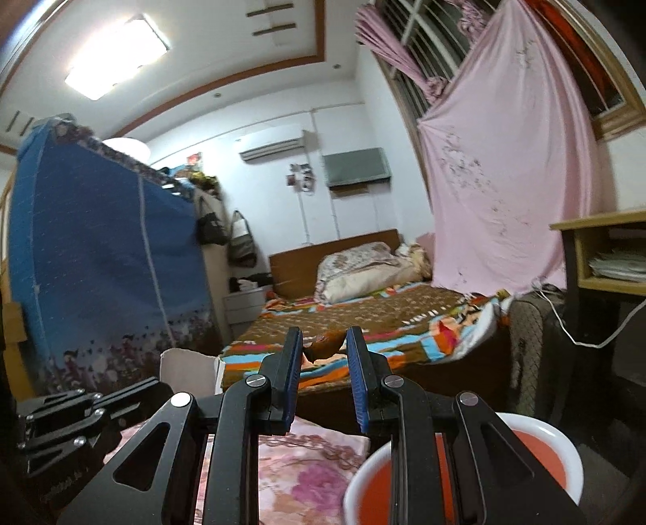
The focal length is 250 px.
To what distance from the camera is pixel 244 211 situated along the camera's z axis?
2.731 m

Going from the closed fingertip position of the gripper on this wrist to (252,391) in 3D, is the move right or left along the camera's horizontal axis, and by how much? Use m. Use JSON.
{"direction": "left", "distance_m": 0.023}

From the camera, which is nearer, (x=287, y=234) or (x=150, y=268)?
(x=150, y=268)

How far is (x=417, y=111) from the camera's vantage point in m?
1.578

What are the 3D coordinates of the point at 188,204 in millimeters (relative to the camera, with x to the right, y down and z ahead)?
(-1095, -544, 1820)

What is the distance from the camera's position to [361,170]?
2599 millimetres

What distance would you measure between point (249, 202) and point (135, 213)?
1694 mm

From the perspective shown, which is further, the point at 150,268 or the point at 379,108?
the point at 379,108

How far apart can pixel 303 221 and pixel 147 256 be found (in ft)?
5.893

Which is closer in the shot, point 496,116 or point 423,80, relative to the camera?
point 496,116

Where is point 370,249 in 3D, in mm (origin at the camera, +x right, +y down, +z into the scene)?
(454, -177, 2210)

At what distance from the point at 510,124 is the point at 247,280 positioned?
240.1 cm

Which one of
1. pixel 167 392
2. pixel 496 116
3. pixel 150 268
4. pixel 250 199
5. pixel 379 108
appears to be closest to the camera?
pixel 167 392

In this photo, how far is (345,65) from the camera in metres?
2.404

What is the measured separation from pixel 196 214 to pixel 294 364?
221.0 cm

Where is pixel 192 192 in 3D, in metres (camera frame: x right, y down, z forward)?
(-1.123, -0.677, 1.911)

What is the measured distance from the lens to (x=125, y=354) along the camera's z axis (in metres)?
0.839

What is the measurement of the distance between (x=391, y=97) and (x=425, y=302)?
73.22 inches

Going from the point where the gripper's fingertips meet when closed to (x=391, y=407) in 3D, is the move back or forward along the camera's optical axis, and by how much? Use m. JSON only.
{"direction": "back", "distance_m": 0.059}

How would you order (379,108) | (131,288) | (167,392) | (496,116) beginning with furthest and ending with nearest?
1. (379,108)
2. (131,288)
3. (496,116)
4. (167,392)

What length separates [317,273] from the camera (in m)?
2.390

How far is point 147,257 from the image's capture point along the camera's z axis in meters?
1.188

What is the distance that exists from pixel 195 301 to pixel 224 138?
2.232 meters

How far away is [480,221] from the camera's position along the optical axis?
116.2 cm

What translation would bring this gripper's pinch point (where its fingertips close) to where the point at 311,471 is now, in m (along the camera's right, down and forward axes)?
(-0.011, 0.189, 0.081)

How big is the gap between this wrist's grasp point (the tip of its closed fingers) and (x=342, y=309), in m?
1.619

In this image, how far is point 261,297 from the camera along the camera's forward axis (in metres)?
2.278
